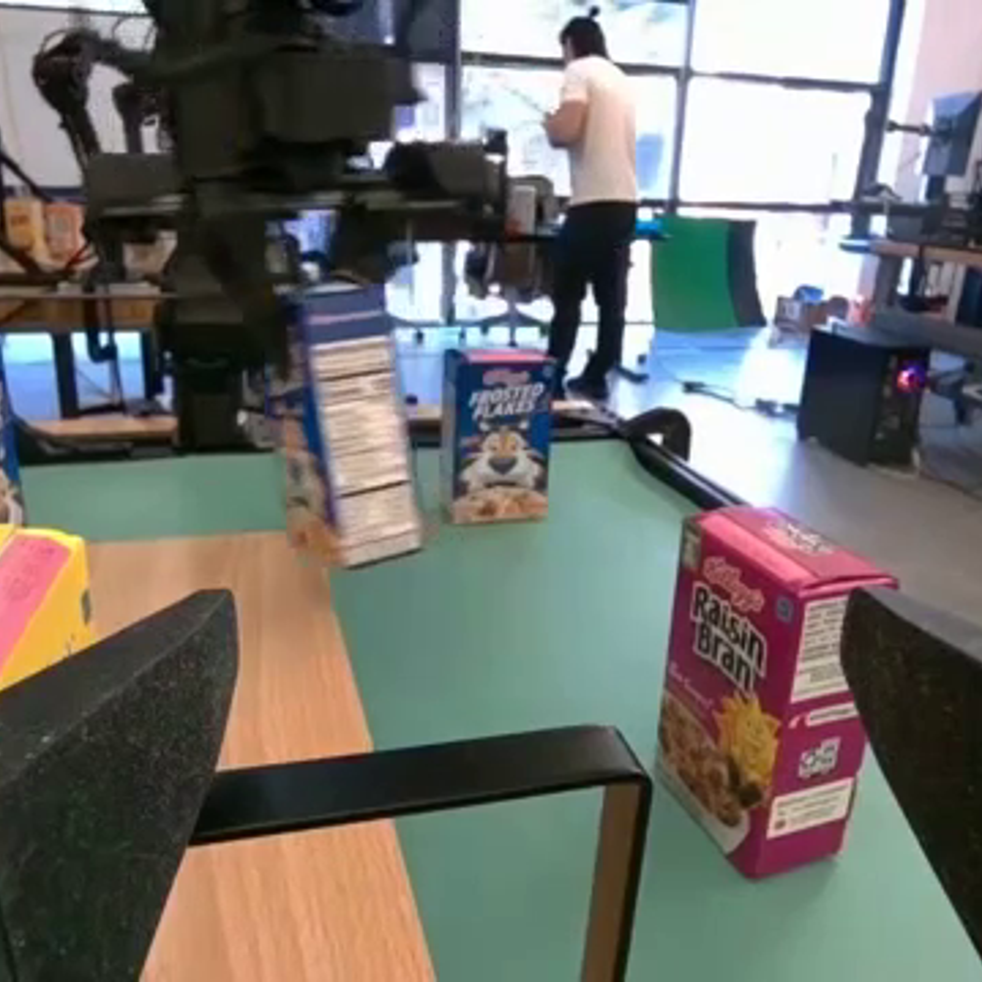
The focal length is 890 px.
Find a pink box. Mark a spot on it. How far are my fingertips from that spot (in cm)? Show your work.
Where the fingertips would meet: pixel (562, 641), depth ≈ 10.9 cm
Pink box: pixel (765, 699), depth ≈ 31.3 cm
Ahead = object depth - fingertip depth = 31.3 - 10.9 = 20.4 cm
Right of the fingertips ≈ 9.1 cm
Down from the fingertips ≈ 5.6 cm
Total distance = √(ahead² + right² + down²) = √(20.4² + 9.1² + 5.6²) = 23.0 cm
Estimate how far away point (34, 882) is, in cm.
6.7
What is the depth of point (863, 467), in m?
3.621
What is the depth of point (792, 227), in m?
5.159
